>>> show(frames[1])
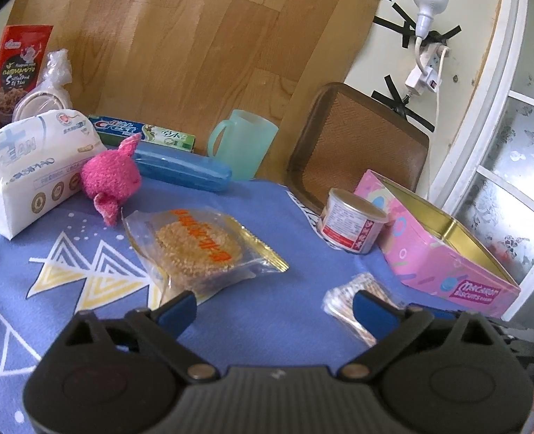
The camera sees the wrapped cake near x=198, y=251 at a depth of 16.7 centimeters.
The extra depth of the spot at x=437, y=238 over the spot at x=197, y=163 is 25.4 centimeters.
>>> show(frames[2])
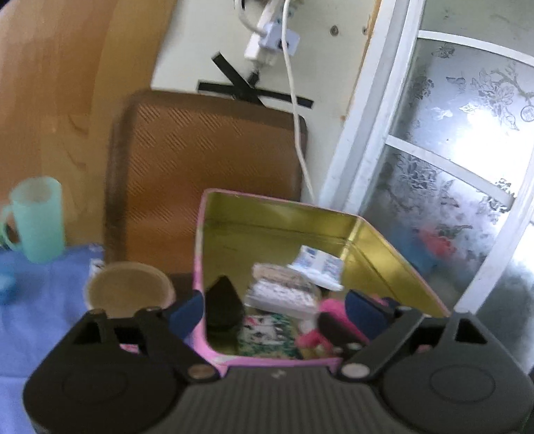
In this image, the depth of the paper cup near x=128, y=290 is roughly 20.5 centimeters.
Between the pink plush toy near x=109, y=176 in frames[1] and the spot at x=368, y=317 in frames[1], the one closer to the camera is the spot at x=368, y=317 in frames[1].
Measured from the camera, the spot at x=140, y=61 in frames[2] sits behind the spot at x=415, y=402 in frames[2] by 26.2 centimeters.
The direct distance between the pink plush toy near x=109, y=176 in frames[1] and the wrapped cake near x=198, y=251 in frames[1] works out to 10.4 centimeters.
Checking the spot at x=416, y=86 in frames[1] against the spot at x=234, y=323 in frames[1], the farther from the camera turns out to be the spot at x=416, y=86 in frames[1].
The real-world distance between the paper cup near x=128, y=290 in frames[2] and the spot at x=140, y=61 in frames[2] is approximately 31.7 centimeters.
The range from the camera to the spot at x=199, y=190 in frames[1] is 31.4 centimeters.
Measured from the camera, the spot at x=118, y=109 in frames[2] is 31.7 centimeters away.
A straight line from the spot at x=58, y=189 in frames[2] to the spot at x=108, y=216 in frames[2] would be 10.6 centimeters long.
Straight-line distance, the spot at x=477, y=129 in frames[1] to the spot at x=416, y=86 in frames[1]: 29.8 centimeters.
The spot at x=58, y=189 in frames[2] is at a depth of 26.1 centimeters.
